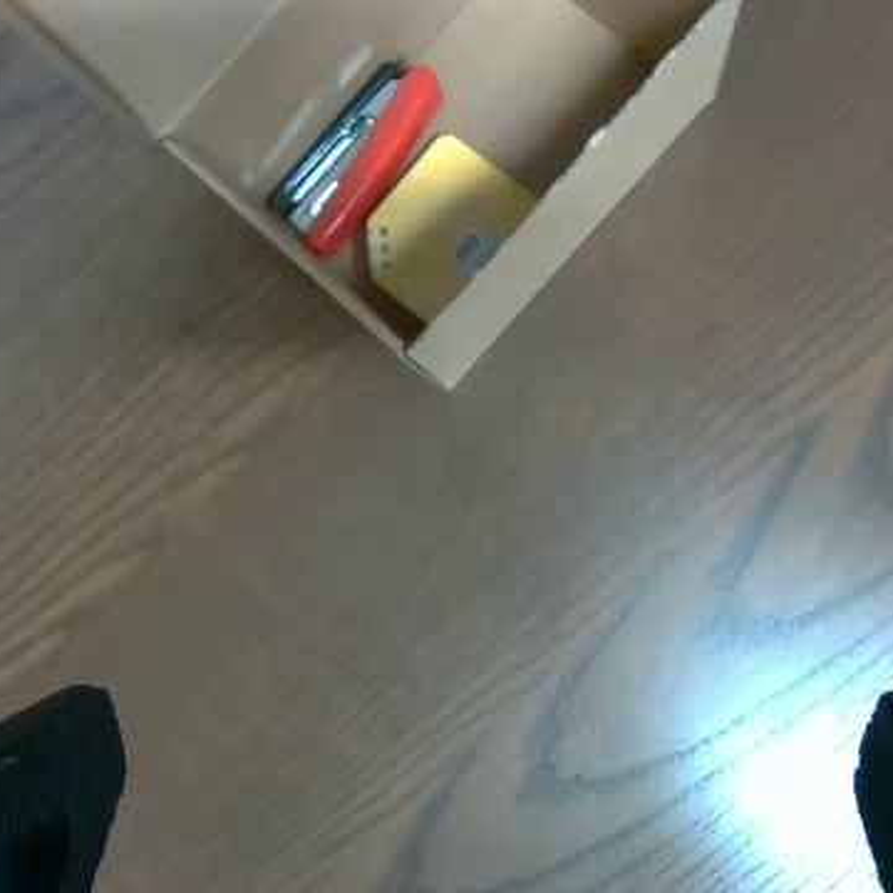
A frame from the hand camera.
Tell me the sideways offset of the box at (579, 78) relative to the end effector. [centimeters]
right by 4.8

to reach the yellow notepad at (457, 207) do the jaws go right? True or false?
false

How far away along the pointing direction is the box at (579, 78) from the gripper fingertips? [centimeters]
36.8

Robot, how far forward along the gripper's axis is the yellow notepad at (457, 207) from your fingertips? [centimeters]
33.1

